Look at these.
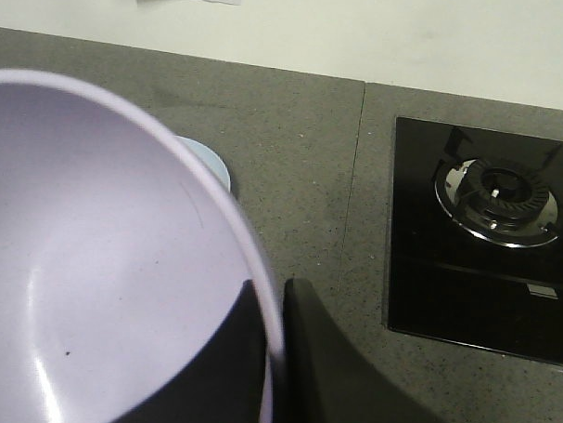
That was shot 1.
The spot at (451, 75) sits 82.1 centimeters from the camera.
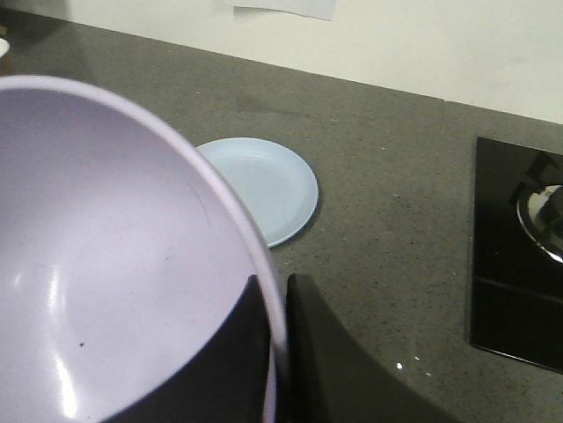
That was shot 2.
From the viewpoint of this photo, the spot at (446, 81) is 82.2 centimeters away.
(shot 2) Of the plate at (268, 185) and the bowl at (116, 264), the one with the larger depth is the plate.
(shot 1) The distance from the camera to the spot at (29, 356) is 16.1 centimeters.
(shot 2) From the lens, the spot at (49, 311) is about 16.4 centimeters away.
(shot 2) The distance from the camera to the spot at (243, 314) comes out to 9.3 centimeters.
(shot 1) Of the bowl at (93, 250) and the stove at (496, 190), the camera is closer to the bowl.
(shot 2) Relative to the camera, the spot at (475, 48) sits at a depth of 76.5 centimeters.
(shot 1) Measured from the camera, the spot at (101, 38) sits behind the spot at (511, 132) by 13.6 centimeters.
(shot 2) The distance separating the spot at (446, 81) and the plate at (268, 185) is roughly 42.3 centimeters.
